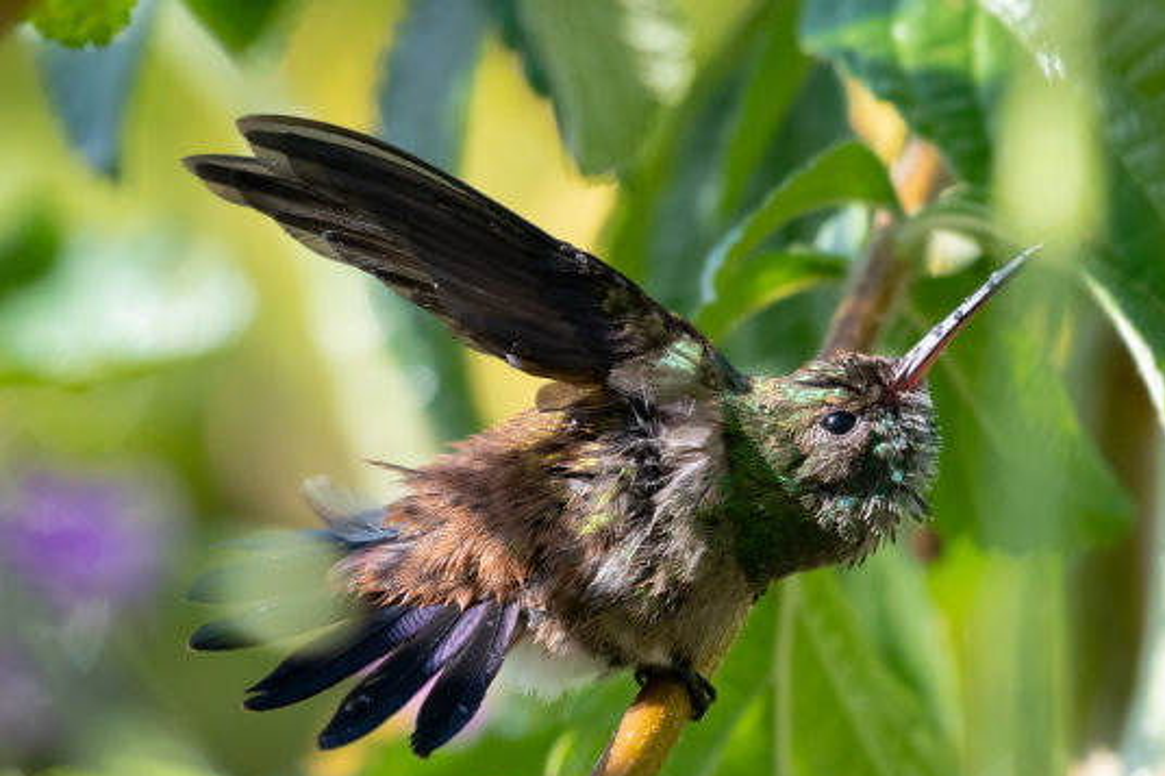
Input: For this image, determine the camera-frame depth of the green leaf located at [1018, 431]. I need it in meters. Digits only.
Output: 0.257
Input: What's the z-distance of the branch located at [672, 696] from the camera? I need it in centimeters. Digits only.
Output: 24.0
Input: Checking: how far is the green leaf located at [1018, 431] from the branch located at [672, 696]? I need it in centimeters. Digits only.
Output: 4.8
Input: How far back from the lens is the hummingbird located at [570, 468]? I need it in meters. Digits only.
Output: 0.249
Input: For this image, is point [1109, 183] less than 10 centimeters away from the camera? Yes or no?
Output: no
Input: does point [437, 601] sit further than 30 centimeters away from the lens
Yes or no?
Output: no
